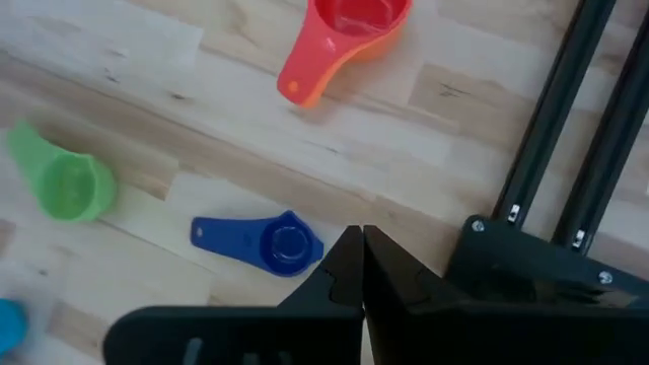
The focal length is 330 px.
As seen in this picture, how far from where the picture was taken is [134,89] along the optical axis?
0.34 m

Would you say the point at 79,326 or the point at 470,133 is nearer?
the point at 470,133

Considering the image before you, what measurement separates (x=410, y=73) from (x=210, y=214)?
0.779 ft

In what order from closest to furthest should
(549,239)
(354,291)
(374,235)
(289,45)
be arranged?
(354,291) < (374,235) < (549,239) < (289,45)

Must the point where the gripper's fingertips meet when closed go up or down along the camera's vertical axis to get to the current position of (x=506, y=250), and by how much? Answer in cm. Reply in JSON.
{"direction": "down", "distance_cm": 3.5}

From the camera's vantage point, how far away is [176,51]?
33.5 cm

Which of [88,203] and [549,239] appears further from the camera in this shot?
[88,203]

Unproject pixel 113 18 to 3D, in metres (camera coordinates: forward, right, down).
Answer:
(0.344, -0.229, -0.177)

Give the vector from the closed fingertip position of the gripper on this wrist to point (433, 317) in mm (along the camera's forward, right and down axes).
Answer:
(-57, 6, 3)

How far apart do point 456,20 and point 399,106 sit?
0.320 ft

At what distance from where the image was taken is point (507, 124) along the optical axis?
0.30 meters

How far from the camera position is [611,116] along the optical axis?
277 millimetres

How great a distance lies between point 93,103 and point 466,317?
1.367 feet

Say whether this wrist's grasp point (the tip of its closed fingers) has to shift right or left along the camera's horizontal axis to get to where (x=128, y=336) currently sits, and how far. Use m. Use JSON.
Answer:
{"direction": "left", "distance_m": 0.031}

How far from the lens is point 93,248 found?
0.34 metres

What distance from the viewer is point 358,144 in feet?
1.03

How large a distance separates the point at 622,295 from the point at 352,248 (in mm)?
201

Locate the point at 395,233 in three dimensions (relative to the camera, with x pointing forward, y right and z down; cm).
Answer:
(30.7, 6.2, 4.5)

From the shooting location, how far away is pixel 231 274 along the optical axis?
12.67 inches

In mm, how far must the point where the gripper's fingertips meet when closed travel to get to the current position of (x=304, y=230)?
184

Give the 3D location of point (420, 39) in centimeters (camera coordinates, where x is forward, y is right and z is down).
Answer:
(31.0, 8.6, -13.9)

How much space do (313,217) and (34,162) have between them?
10.85 inches

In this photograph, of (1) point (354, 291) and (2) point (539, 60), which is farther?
(2) point (539, 60)

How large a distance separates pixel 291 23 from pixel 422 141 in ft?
0.57

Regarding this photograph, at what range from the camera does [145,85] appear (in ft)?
1.11

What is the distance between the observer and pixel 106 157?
0.34 metres

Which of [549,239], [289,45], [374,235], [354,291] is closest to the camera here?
[354,291]
